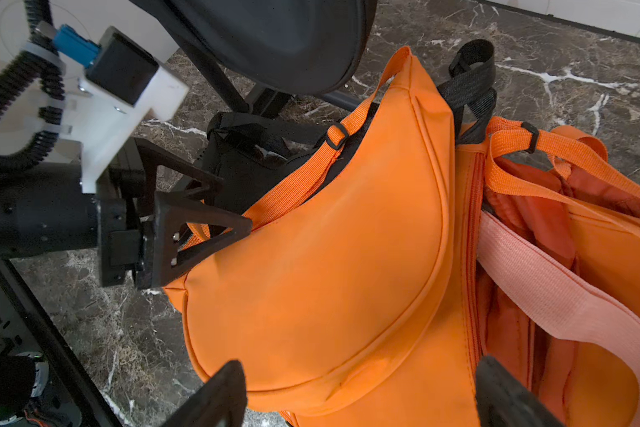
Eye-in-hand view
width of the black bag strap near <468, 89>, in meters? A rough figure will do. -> 0.05 m
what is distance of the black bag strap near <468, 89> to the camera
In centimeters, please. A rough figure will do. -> 23 cm
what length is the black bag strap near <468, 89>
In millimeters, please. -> 86 mm
